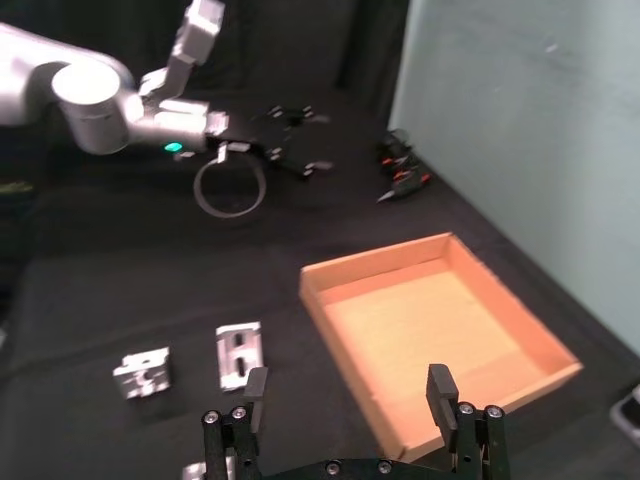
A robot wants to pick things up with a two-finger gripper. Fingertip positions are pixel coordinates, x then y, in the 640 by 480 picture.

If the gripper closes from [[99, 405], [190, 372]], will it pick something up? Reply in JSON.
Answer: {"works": true}

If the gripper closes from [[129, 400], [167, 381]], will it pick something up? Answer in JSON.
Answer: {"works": false, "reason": "finger_hits_object"}

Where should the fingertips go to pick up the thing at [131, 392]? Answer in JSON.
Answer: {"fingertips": [[107, 396], [182, 373]]}

